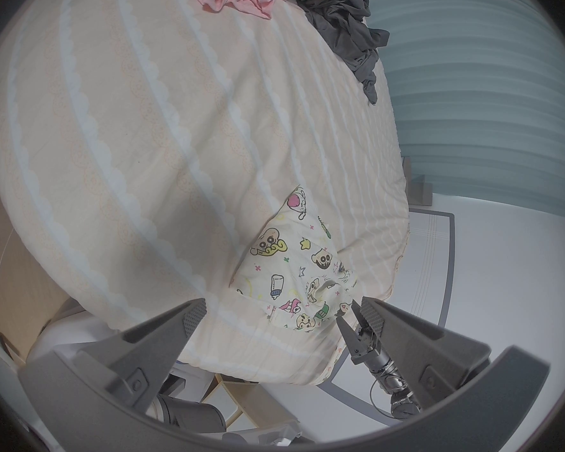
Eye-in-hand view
<question>Tell me if the point at column 216, row 164 is nearer to the camera than 10 centimetres.
(A) Yes
(B) No</question>
<answer>(B)</answer>
<question>Tell me if the point at column 412, row 289 is nearer to the camera than 50 centimetres.
(A) Yes
(B) No</question>
<answer>(B)</answer>
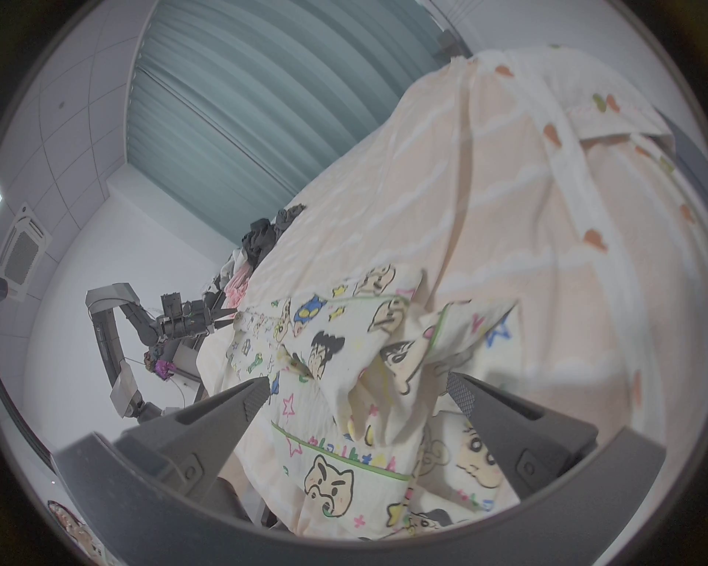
<question>Tell me if the point at column 506, row 249 is nearer to the camera than 4.9 centimetres.
(A) No
(B) Yes</question>
<answer>(A)</answer>
<question>Tell me if the point at column 279, row 123 is nearer to the camera than 80 centimetres.
(A) No
(B) Yes</question>
<answer>(A)</answer>
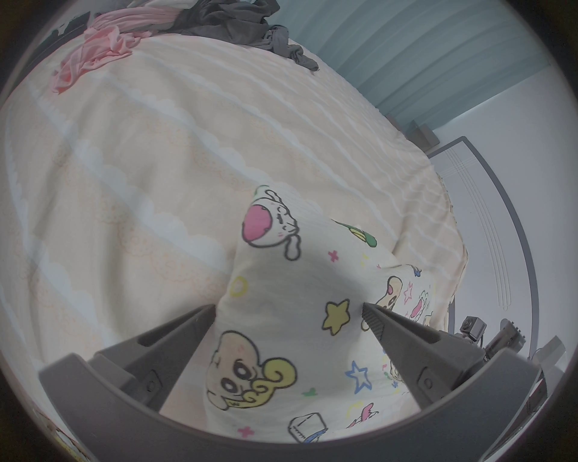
<question>Tell me if the point at column 398, row 194 is nearer to the camera than 20 centimetres.
(A) Yes
(B) No</question>
<answer>(B)</answer>
<question>Tell me if the point at column 194, row 131 is nearer to the camera than 20 centimetres.
(A) Yes
(B) No</question>
<answer>(A)</answer>
